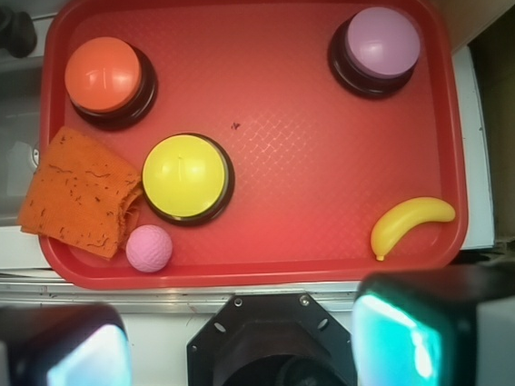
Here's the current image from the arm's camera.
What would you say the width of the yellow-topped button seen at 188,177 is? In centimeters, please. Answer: 7.9 centimeters
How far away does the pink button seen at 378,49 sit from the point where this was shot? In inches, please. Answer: 10.2 inches
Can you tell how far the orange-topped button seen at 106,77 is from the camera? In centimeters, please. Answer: 25.5 centimeters
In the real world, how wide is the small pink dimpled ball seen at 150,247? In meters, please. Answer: 0.039 meters
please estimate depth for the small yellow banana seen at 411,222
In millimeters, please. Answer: 264 millimeters
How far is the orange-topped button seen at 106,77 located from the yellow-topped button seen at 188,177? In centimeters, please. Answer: 11.5 centimeters
